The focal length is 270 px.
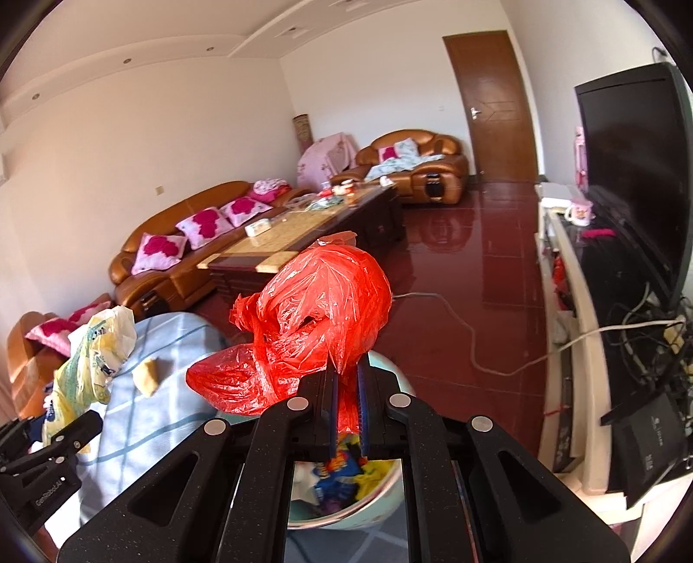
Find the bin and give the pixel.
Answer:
(347,516)

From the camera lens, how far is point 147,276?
1.70 metres

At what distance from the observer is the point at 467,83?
8.016 feet

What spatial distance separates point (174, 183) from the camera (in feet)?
8.16

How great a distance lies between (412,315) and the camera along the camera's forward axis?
1.26 metres

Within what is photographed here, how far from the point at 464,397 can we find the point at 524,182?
3303 mm

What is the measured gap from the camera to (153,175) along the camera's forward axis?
89.03 inches

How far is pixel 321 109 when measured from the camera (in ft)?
11.85

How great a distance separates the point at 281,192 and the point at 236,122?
1461 mm

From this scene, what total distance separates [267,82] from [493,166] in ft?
12.02

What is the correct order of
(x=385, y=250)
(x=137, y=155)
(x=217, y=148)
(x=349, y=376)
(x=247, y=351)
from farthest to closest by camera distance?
(x=217, y=148) → (x=137, y=155) → (x=385, y=250) → (x=247, y=351) → (x=349, y=376)

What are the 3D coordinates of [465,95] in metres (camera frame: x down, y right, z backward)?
(-2.453, 1.595, -2.555)

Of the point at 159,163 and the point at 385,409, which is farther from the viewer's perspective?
the point at 159,163

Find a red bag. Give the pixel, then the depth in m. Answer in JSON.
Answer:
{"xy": [312, 321], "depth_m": 0.120}

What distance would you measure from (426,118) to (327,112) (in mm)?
1585

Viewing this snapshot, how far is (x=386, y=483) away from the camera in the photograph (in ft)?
0.53

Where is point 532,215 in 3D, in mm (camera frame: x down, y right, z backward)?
(-612, 1687, -1889)

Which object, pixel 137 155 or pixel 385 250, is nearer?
pixel 385 250

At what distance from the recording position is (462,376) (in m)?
0.87
